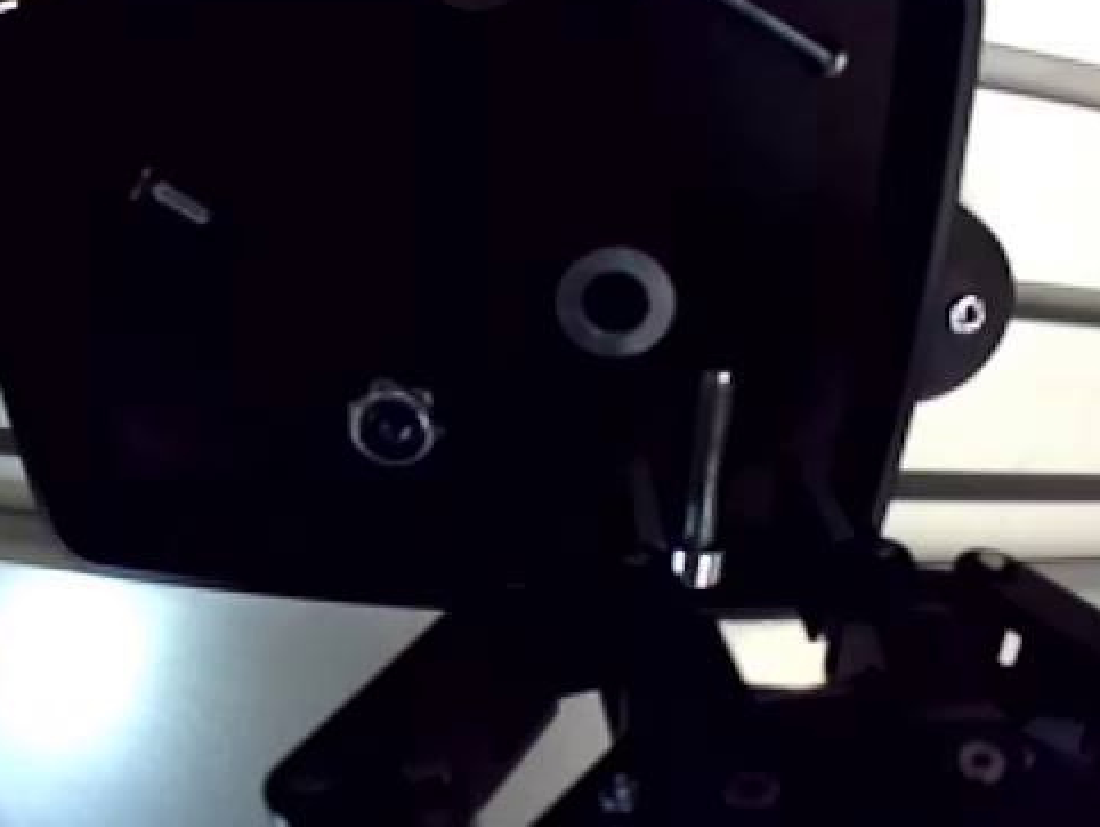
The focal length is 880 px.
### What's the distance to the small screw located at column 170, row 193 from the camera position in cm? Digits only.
15.7

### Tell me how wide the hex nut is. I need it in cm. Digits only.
2.0

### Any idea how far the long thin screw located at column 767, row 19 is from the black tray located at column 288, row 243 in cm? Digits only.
9.9

